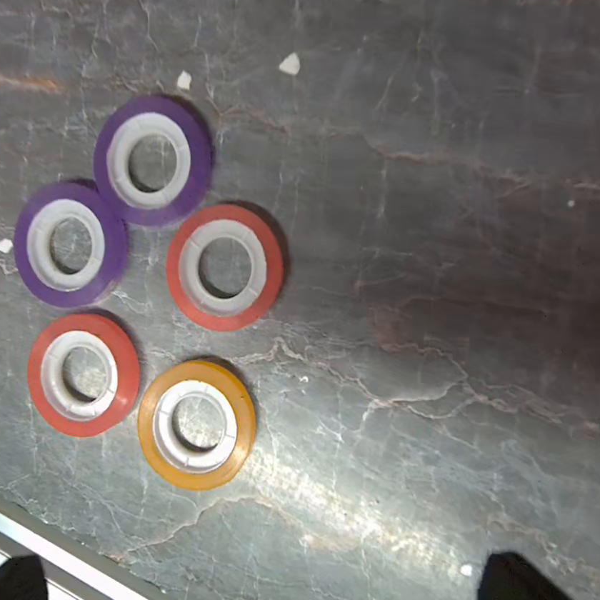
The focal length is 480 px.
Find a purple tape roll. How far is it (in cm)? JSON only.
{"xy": [151, 116], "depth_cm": 21.5}
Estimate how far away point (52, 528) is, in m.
0.24
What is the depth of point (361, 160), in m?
0.21
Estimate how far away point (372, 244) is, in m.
0.21
